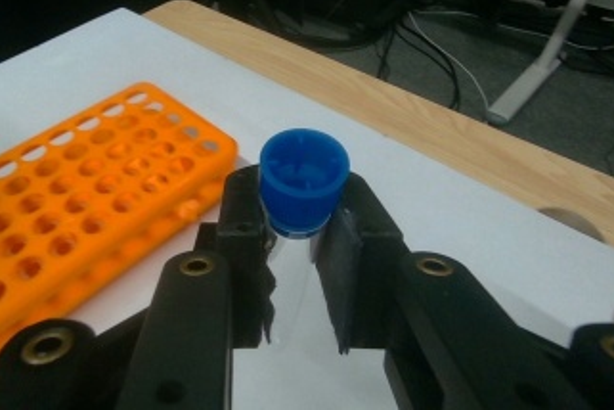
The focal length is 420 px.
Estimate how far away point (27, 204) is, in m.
0.27
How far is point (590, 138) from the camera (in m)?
1.23
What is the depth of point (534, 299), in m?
0.26
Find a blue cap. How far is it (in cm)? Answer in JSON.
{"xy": [303, 158], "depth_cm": 8.6}
